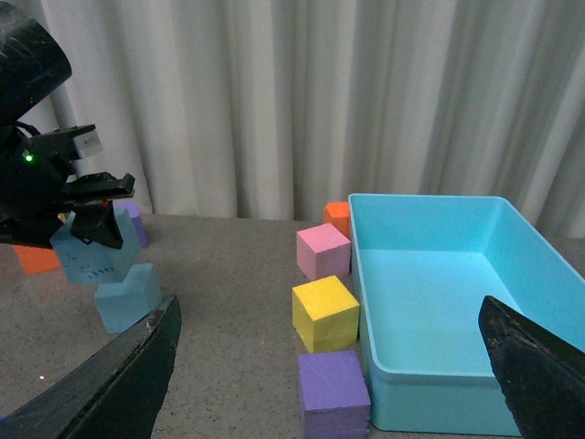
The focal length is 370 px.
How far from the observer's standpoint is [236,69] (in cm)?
60.4

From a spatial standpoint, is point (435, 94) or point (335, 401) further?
point (435, 94)

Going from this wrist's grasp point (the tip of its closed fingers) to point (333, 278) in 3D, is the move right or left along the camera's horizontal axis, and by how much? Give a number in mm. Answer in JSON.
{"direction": "right", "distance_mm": 41}

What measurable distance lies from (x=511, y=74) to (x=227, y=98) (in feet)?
1.479

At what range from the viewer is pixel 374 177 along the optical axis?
0.710 metres

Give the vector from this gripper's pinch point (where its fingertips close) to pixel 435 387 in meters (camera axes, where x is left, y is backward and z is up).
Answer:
(-0.111, -0.200, -0.113)

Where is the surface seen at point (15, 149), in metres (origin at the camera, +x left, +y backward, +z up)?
(0.217, -0.282, 0.058)

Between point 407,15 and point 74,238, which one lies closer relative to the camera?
point 74,238

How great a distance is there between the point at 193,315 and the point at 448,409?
0.320 m

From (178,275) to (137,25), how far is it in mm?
398

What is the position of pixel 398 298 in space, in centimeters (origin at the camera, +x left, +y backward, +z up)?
(-14.8, -50.8, -10.4)

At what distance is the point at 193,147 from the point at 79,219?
0.329 m

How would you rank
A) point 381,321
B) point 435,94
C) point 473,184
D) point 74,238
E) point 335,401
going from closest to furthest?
point 335,401, point 74,238, point 381,321, point 435,94, point 473,184

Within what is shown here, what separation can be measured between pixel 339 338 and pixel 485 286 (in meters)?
0.254

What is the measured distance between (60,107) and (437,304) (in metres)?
0.708

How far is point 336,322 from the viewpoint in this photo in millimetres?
408

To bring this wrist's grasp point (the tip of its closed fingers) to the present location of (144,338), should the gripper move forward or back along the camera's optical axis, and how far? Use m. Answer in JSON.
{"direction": "back", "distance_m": 0.021}

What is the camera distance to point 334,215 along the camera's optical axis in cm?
58.9

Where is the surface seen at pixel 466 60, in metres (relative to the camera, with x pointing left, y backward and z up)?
(-0.281, -0.585, 0.265)

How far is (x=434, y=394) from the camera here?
0.306m

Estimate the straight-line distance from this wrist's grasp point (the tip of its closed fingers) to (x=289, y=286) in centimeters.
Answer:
43.7

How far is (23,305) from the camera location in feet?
1.651

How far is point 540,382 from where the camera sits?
7.8cm

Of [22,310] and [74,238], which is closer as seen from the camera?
[74,238]

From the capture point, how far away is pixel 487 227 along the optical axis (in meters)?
0.583

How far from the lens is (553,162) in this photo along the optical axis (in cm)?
60.4

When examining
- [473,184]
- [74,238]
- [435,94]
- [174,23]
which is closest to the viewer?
[74,238]
